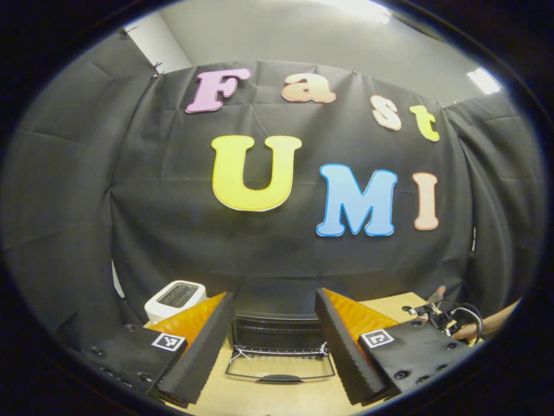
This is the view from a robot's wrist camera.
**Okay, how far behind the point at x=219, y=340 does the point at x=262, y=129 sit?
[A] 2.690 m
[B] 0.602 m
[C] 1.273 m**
[B] 0.602 m

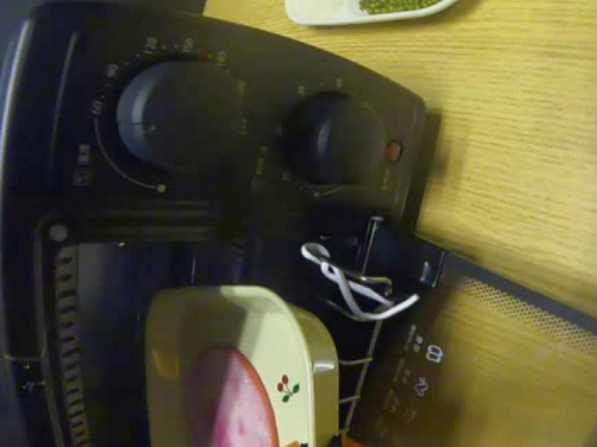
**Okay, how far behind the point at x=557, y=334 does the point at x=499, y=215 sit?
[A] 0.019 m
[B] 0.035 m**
[B] 0.035 m

